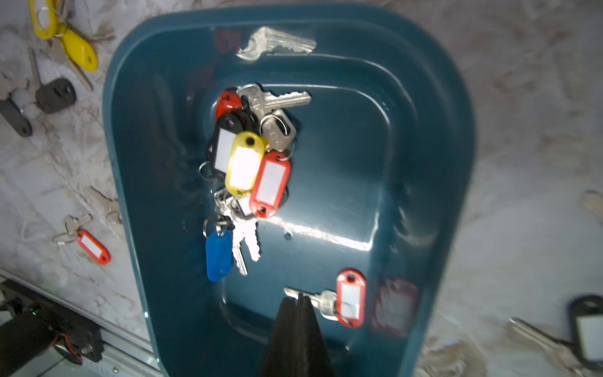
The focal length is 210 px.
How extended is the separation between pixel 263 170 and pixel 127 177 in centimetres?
7.8

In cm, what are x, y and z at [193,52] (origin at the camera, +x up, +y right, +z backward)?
(6.4, -5.3, -10.8)

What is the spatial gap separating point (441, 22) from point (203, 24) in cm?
11.7

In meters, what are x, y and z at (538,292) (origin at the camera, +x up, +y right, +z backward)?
(-0.062, 0.154, -0.135)

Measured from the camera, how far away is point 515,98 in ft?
0.364

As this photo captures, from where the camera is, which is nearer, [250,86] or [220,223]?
[250,86]

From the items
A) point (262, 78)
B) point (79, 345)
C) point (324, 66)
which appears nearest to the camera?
point (324, 66)

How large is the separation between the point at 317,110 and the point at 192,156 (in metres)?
0.099

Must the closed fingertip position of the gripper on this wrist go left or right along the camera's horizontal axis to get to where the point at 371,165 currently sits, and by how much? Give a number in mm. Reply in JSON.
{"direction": "right", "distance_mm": 47}

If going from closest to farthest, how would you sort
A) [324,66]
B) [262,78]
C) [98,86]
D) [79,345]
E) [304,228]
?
[324,66]
[262,78]
[304,228]
[98,86]
[79,345]

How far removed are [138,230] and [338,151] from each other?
134mm

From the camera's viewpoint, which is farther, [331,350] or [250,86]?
[331,350]

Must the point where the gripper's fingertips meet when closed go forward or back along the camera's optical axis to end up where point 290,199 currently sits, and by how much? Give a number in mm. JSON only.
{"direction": "forward", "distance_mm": 65}

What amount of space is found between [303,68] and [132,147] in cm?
10.6

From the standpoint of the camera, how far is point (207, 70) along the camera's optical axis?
130mm

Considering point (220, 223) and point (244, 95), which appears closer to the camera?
point (244, 95)

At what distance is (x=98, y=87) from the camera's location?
18.5 centimetres

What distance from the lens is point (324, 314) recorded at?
0.589 feet

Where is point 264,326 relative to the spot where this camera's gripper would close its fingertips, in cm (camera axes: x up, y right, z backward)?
(-7.3, -3.2, -10.8)

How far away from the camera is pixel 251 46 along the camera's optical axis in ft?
0.332

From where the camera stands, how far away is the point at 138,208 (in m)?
0.129

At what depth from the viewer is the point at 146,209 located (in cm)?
13.3

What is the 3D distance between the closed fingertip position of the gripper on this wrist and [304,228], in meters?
0.072

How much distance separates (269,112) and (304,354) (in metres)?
0.124

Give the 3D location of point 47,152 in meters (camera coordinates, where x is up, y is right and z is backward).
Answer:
(0.036, -0.271, -0.229)

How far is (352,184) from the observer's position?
5.63 inches

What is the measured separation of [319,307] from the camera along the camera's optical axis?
17.9 cm
